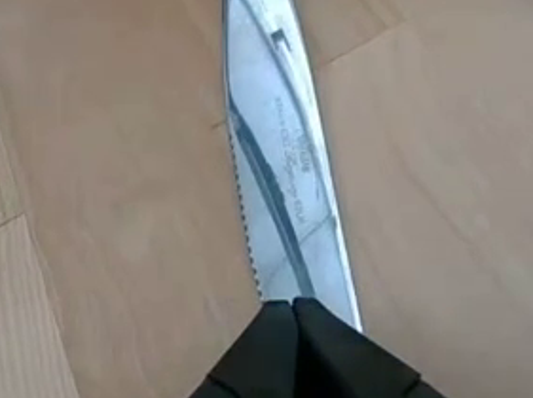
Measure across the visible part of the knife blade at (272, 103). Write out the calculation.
Actual span ~ 1.8 cm
Edges: (229, 112), (314, 95)
Apparent span = sqrt((314 - 229)**2 + (112 - 95)**2) = 87 px
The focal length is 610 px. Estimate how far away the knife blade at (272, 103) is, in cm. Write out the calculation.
Distance from the camera = focal length * actual span / apparent span = 610 * 1.8 / 87 = 12.6 cm
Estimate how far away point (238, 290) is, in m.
0.118
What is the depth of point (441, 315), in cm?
10.6
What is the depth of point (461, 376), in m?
0.102
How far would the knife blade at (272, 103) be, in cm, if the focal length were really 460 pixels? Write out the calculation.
Distance from the camera = focal length * actual span / apparent span = 460 * 1.8 / 87 = 9.5 cm
